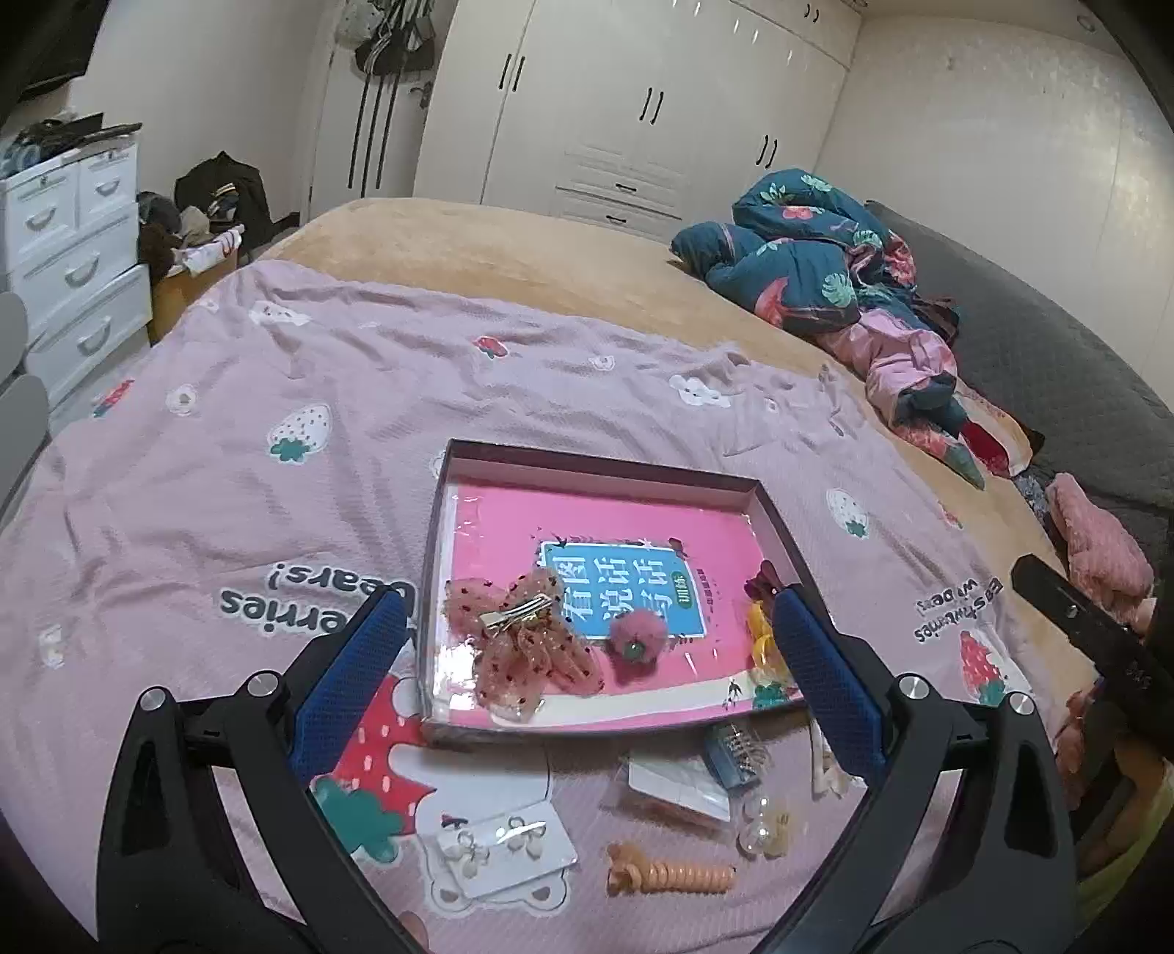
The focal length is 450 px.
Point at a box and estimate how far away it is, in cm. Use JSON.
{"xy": [507, 508], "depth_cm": 36.3}
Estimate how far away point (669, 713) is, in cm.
26.4
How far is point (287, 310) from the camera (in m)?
0.479
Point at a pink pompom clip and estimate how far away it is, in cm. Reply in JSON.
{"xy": [637, 634], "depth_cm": 27.0}
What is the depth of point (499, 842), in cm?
16.6
